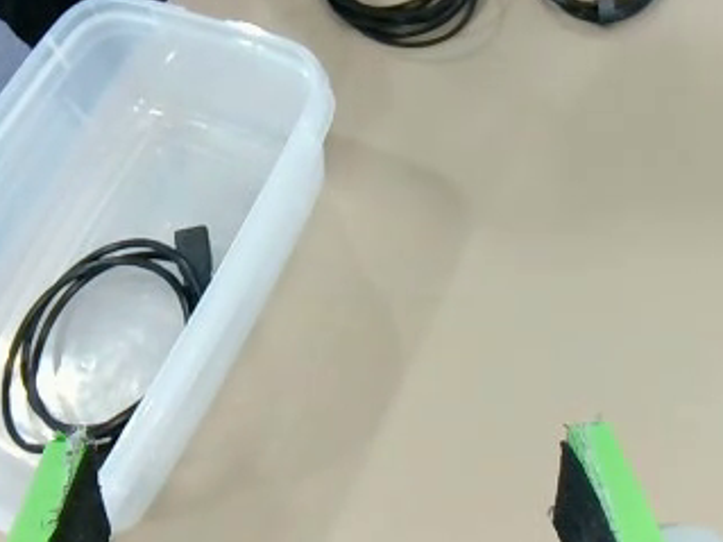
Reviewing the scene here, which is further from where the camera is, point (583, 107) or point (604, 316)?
point (583, 107)

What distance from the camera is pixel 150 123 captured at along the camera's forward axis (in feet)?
1.990

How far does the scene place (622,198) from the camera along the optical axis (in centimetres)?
55.1

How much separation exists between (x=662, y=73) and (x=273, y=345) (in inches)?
13.89

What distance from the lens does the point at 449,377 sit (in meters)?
0.518

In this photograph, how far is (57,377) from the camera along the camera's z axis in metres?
0.538

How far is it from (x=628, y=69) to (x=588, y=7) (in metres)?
0.059

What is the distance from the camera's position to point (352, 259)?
0.557 m

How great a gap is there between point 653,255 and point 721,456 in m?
0.143

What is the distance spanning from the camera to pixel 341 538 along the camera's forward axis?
486mm

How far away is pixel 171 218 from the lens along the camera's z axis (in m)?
0.577

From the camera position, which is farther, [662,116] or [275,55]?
[662,116]

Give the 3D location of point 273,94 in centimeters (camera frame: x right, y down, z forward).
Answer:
(-5.8, -11.6, 52.9)

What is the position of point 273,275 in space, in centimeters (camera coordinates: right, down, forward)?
(-5.8, 0.3, 53.5)

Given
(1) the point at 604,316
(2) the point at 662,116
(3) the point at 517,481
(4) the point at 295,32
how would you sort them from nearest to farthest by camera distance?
1. (3) the point at 517,481
2. (1) the point at 604,316
3. (2) the point at 662,116
4. (4) the point at 295,32

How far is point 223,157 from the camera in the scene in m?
0.591

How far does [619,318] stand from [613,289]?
0.068ft
